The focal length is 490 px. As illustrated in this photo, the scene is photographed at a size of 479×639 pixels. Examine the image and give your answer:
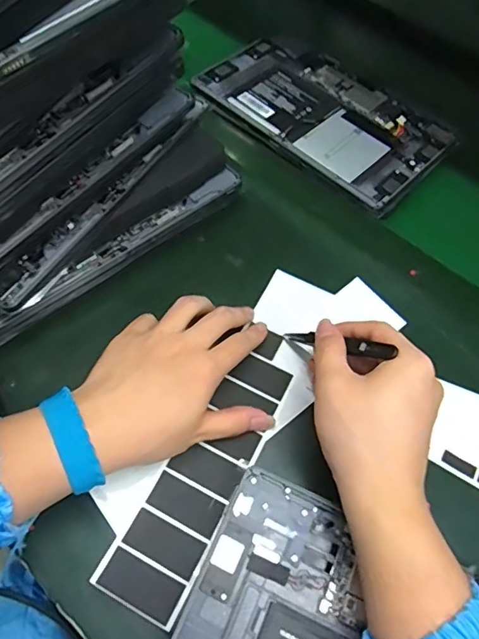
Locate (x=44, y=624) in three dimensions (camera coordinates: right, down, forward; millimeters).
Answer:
(-165, 258, 418)

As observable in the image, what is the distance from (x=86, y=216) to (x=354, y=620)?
1.079 feet

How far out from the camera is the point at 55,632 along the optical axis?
0.413 m

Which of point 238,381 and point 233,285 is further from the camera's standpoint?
point 233,285

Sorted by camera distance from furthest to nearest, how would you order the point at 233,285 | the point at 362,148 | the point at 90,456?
the point at 362,148 → the point at 233,285 → the point at 90,456

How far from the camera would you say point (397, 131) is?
20.65 inches

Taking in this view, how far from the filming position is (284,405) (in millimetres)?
369

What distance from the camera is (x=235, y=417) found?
0.344 m

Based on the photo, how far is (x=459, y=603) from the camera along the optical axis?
0.234 m

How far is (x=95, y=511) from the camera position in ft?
1.065

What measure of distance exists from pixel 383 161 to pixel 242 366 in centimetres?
27.2

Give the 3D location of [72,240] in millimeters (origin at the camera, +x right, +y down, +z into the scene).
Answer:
(-124, -59, 368)

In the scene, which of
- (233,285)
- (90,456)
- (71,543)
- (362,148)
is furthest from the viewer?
(362,148)

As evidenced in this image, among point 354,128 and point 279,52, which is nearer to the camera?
point 354,128

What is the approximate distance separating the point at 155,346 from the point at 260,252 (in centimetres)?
14.8

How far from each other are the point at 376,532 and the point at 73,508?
0.194m

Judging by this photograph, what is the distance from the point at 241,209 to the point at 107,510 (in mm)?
273

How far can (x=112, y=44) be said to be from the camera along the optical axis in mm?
295

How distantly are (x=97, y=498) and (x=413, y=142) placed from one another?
17.91 inches

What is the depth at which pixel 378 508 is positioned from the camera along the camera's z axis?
25.7 centimetres

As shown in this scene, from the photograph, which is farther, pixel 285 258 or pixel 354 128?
pixel 354 128

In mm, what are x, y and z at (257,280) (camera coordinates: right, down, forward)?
(16, -34, 425)

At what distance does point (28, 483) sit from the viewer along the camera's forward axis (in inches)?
11.14
